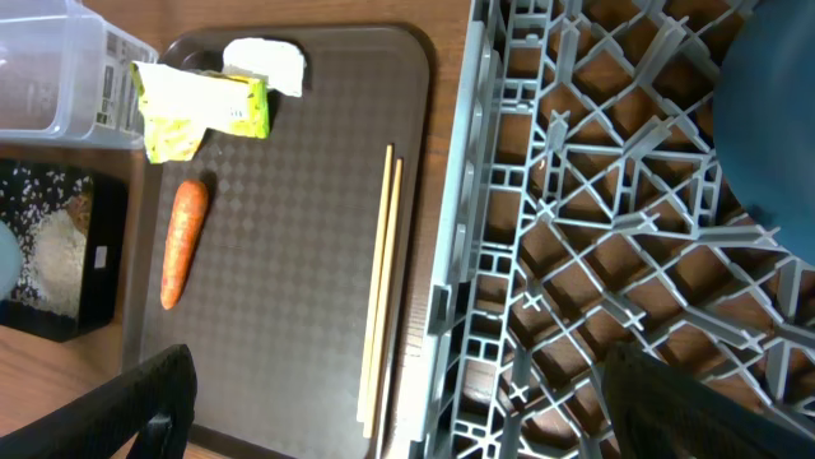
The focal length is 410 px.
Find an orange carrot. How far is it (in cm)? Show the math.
Location: (191, 195)
Endpoints: (165, 307), (196, 181)
Apparent span = √((196 − 165)² + (307 − 181)²) = 130 px
Physical span ≈ 13.4 cm
Distance from the camera = focal length × physical span ÷ apparent span = 410 × 13.4 ÷ 130 = 42.3 cm
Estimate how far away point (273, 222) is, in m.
0.395
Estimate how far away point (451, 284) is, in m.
0.262
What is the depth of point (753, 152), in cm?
21.5
